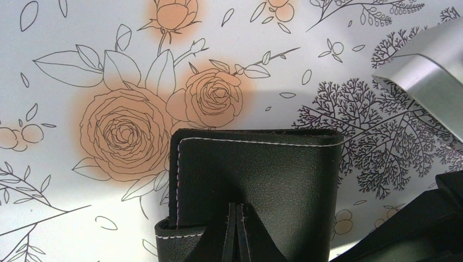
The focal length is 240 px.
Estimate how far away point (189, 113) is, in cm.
10.6
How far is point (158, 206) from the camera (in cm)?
11.1
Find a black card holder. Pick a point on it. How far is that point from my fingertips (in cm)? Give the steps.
Where the fingertips would meet: at (237, 215), depth ≈ 9.5 cm
Black card holder: at (264, 171), depth ≈ 9.9 cm
Ahead = object depth − fingertip depth = 9.9 − 9.5 = 0.4 cm
Right of the fingertips ≈ 1.2 cm
Down from the fingertips ≈ -1.7 cm
Total distance = √(ahead² + right² + down²) = √(0.4² + 1.2² + (-1.7)²) = 2.1 cm
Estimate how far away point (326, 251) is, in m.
0.117
